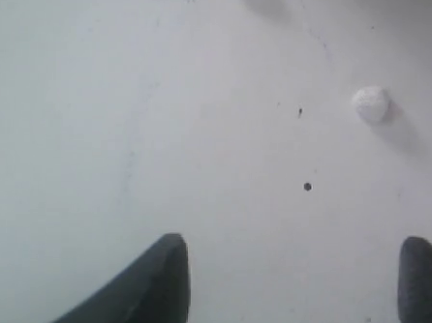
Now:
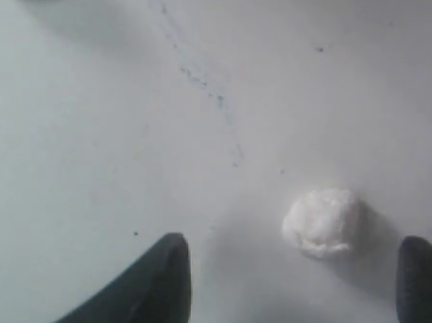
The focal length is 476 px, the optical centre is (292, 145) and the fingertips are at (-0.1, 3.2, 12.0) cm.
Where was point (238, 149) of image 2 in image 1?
[332, 67]
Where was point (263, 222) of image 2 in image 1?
[341, 101]
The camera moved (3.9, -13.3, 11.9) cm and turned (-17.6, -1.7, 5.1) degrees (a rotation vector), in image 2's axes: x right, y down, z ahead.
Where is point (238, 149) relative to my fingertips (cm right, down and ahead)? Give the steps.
Same point in image 1: (332, 67)
Lens distortion: small
With the camera's turn undone = (332, 67) rotated by (17.6, 1.7, -5.1) degrees = (337, -101)
Parallax in y = -101 − 149 = -250 px
Pixels from centre = -101 − 145 = -246 px
Depth = (focal length × move down − pixels from centre × move ahead) ÷ parallax = (476 × (-13.3) − (-246) × 11.9) ÷ (-250) = (-6330.8 − (-2927.4)) ÷ (-250) = -3403.4 ÷ (-250) = 13.6 cm
Right of the camera = (x − centre x) × depth ÷ focal length = (238 − 292) × 13.6 ÷ 476 = -1.5 cm
Down from the camera = (y − centre y) × depth ÷ focal length = (149 − 145) × 13.6 ÷ 476 = 0.1 cm
Offset = (right, down, depth) − fingertips = (-1.5, 0.1, 13.6) − (-0.1, 3.2, 12.0) = (-1.4, -3.1, 1.6) cm
Would closing now pinch that exact spot? no
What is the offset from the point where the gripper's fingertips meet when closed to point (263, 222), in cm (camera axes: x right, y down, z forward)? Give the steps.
Same point in image 1: (341, 101)
Lens distortion: small
With the camera's turn undone = (341, 101) rotated by (17.6, 1.7, -5.1) degrees = (349, -62)
Parallax in y = -62 − 222 = -284 px
Pixels from centre = -62 − 145 = -207 px
Depth = (focal length × move down − pixels from centre × move ahead) ÷ parallax = (476 × (-13.3) − (-207) × 11.9) ÷ (-284) = (-6330.8 − (-2463.3)) ÷ (-284) = -3867.5 ÷ (-284) = 13.6 cm
Right of the camera = (x − centre x) × depth ÷ focal length = (263 − 292) × 13.6 ÷ 476 = -0.8 cm
Down from the camera = (y − centre y) × depth ÷ focal length = (222 − 145) × 13.6 ÷ 476 = 2.2 cm
Offset = (right, down, depth) − fingertips = (-0.8, 2.2, 13.6) − (-0.1, 3.2, 12.0) = (-0.7, -1.0, 1.6) cm
Would closing now pinch that exact spot? no
